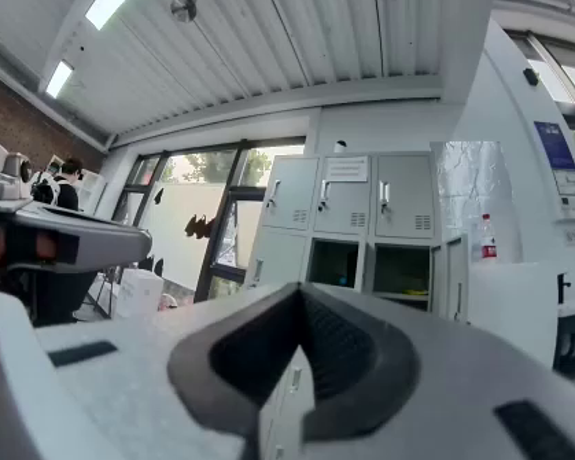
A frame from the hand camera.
Q: Tell me how far into the scene point (214, 217) sits, measured from the camera. [m] Reply in plain English.
A: Judging by eye, point (214, 217) is 2.27 m from the camera.
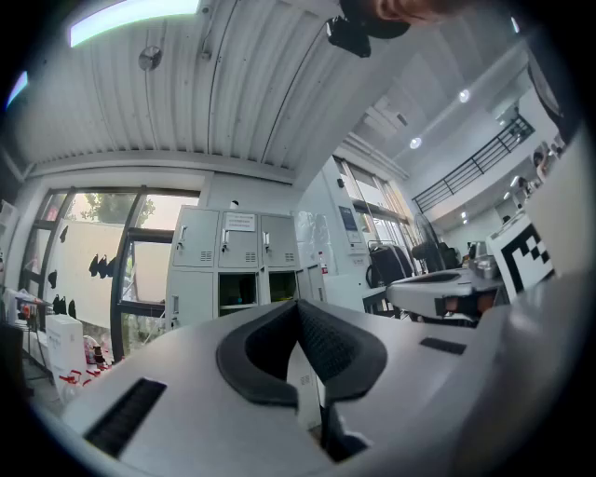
Q: Tell me how far into the scene point (204, 183) sits, measured from the camera. [m] Reply in plain English.
A: Judging by eye, point (204, 183) is 1.42 m from the camera.
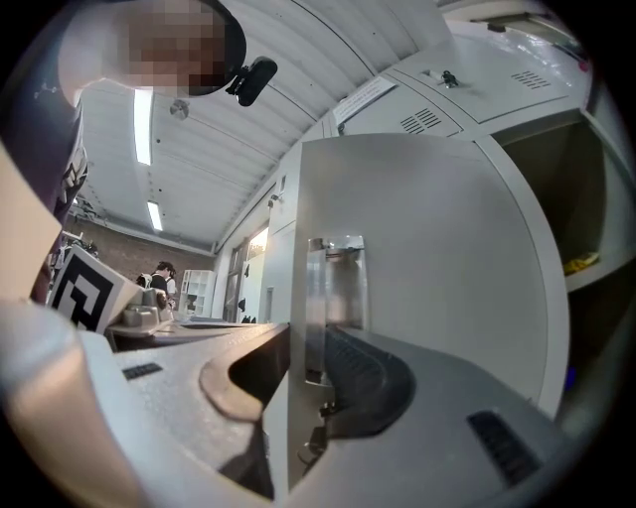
Q: Tell me how far into the scene the shiny handle seen at (332, 288) sits, measured from the camera. [m] Reply in plain English.
A: Judging by eye, the shiny handle seen at (332, 288) is 0.11 m from the camera.
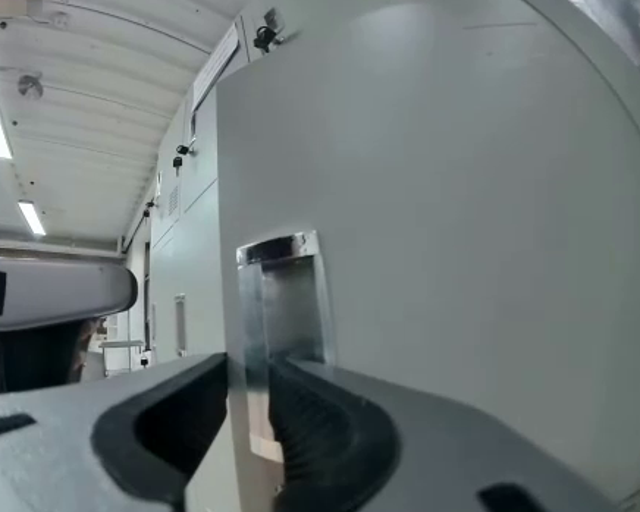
Q: Tell me how far into the scene point (77, 84) sits, measured from the camera. [m] Reply in plain English.
A: Judging by eye, point (77, 84) is 0.72 m from the camera.
